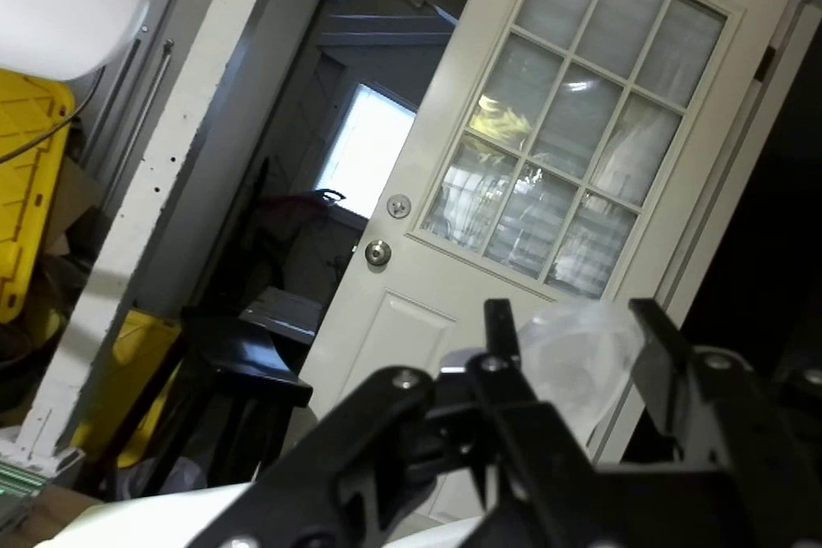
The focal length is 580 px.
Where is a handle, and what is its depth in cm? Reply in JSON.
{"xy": [170, 44], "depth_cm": 213.9}
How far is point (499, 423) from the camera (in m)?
0.10
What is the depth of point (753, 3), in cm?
168.2
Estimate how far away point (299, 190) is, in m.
3.17
